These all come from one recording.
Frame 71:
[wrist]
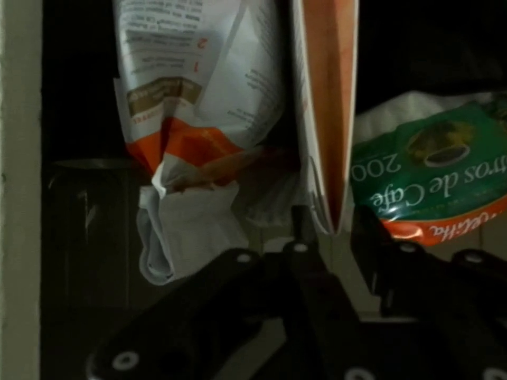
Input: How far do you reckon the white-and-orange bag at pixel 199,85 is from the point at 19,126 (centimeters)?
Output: Roughly 7.5 centimetres
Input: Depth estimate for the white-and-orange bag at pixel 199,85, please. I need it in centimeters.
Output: Roughly 17.9 centimetres
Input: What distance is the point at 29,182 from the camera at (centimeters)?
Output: Roughly 15.5 centimetres
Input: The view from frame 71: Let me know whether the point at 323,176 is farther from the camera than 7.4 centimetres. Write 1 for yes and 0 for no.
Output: 1
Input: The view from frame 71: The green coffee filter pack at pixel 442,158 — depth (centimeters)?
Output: Roughly 18.2 centimetres
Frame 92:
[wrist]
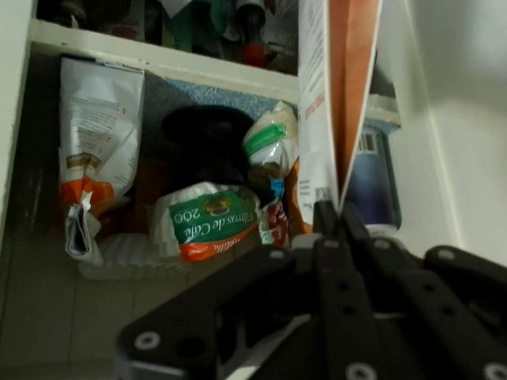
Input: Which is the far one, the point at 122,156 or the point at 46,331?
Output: The point at 46,331
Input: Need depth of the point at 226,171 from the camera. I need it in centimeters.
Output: Roughly 42.6 centimetres
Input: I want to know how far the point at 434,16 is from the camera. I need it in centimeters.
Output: Roughly 45.7 centimetres
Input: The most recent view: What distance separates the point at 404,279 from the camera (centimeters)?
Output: Roughly 10.1 centimetres
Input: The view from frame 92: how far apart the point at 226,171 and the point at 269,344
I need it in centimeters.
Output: Roughly 31.6 centimetres
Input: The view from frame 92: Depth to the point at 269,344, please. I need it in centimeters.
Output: Roughly 11.9 centimetres
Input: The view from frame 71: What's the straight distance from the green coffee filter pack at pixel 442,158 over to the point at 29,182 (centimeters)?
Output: Roughly 18.0 centimetres
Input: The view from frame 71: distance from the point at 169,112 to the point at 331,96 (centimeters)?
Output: Roughly 7.3 centimetres
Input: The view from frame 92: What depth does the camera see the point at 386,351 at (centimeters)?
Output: Roughly 8.5 centimetres
